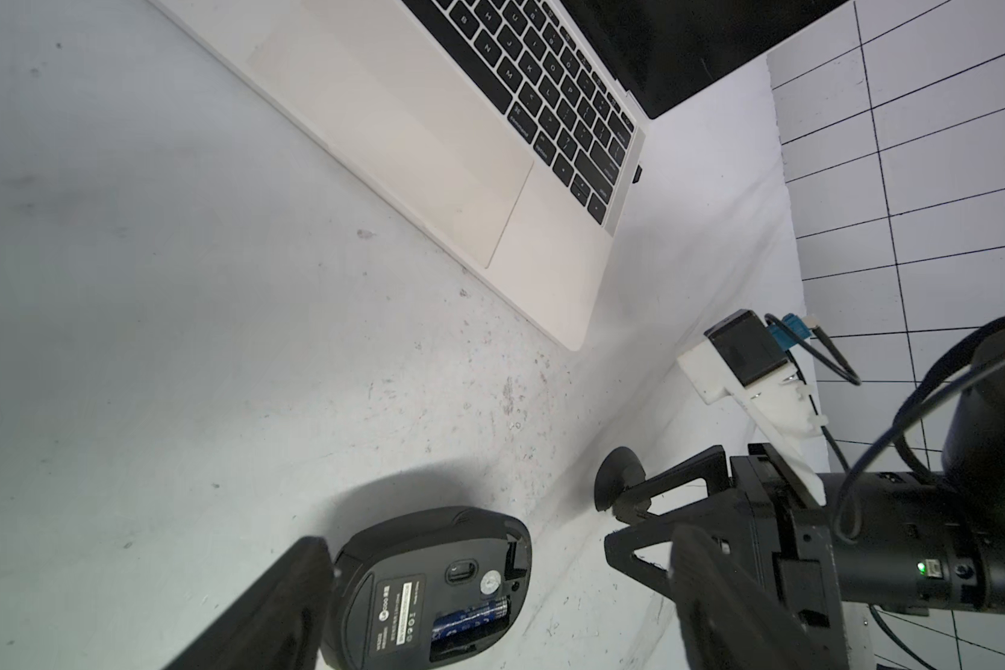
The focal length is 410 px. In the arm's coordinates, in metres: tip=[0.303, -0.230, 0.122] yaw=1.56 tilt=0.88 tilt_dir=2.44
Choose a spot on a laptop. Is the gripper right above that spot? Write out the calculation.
Laptop: at (429, 62)
Where the gripper would land: (329, 474)
Offset right in the image ≈ 0.039 m
Offset up in the image ≈ 0.202 m
Image right, in the arm's axes = (cos(yaw), sin(yaw)) = (cos(1.56), sin(1.56)) = (0.011, 1.000)
Image up, in the arm's axes = (-sin(yaw), cos(yaw)) = (-1.000, 0.011)
Move = offset right × image right + offset up × image up = 0.039 × (0.011, 1.000) + 0.202 × (-1.000, 0.011) = (-0.202, 0.041) m
Target = tip + move = (0.303, -0.230) + (-0.202, 0.041) = (0.101, -0.189) m
Length of the move = √((-0.202)² + 0.041²) = 0.206 m
Lined up (within 0.02 m)? 0.206 ≥ 0.02, so no
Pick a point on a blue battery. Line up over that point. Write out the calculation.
Blue battery: at (489, 612)
Where the gripper would land: (329, 474)
Offset right in the image ≈ 0.067 m
Offset up in the image ≈ -0.059 m
Image right, in the arm's axes = (cos(yaw), sin(yaw)) = (cos(1.56), sin(1.56)) = (0.011, 1.000)
Image up, in the arm's axes = (-sin(yaw), cos(yaw)) = (-1.000, 0.011)
Move = offset right × image right + offset up × image up = 0.067 × (0.011, 1.000) + (-0.059) × (-1.000, 0.011) = (0.060, 0.066) m
Target = tip + move = (0.303, -0.230) + (0.060, 0.066) = (0.363, -0.164) m
Length of the move = √(0.060² + 0.066²) = 0.089 m
Lined up already (within 0.02 m)? 0.089 ≥ 0.02, so no
